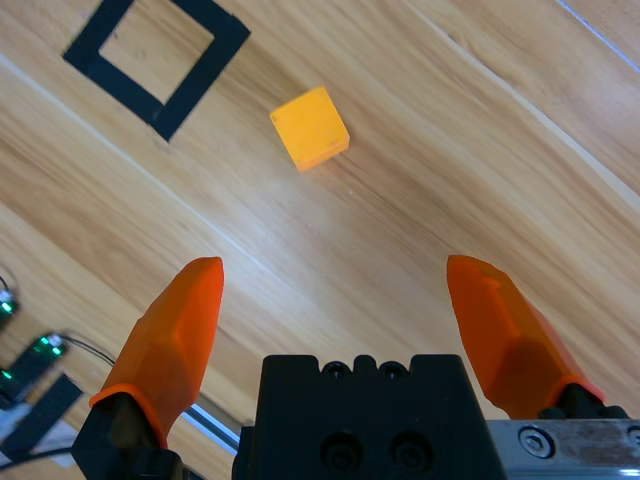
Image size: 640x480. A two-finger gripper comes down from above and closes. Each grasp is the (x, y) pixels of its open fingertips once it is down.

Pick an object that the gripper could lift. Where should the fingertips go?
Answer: [[273, 153], [350, 115]]

